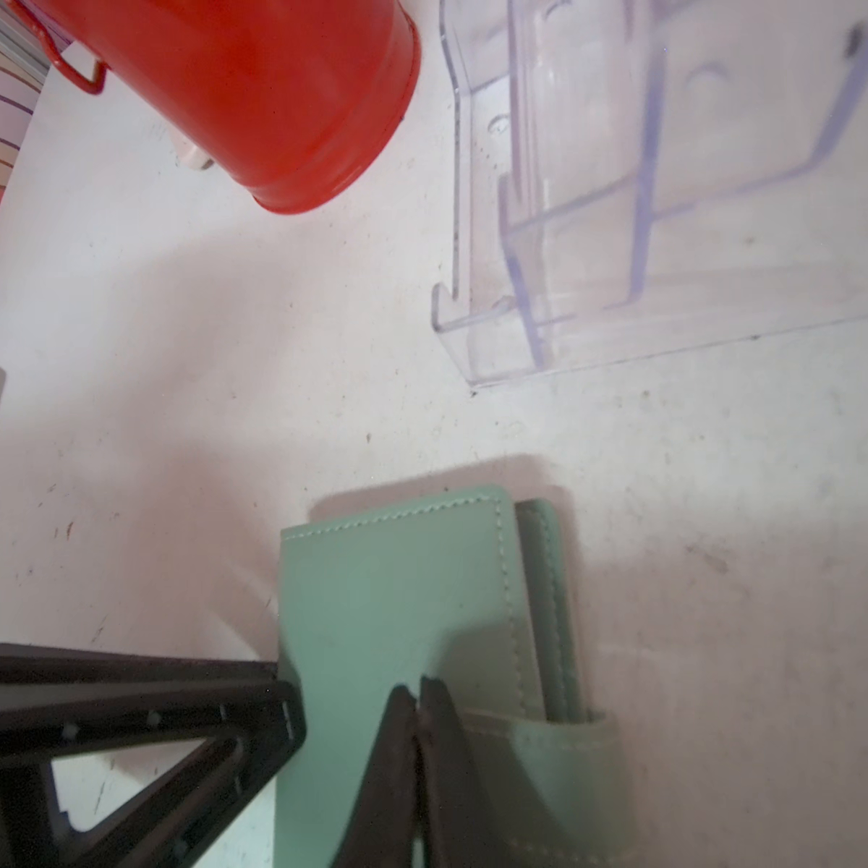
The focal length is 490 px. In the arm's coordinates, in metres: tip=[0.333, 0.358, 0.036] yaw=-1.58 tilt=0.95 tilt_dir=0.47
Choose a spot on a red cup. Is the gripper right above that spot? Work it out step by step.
Red cup: pixel (283, 82)
Where the gripper would land: (463, 694)
Error right in the picture ≈ -0.036 m
Error up in the picture ≈ 0.165 m
Picture right, in the arm's axes = (cos(yaw), sin(yaw)) = (cos(-1.58), sin(-1.58)) = (-0.009, -1.000)
Picture up, in the arm's axes = (-sin(yaw), cos(yaw)) = (1.000, -0.009)
Move = error right × picture right + error up × picture up = -0.036 × (-0.009, -1.000) + 0.165 × (1.000, -0.009) = (0.165, 0.035) m
New position = tip + move = (0.333, 0.358) + (0.165, 0.035) = (0.498, 0.393) m
Distance to move = √(0.165² + 0.035²) = 0.169 m
Lined up (within 0.02 m)? 0.169 ≥ 0.02, so no
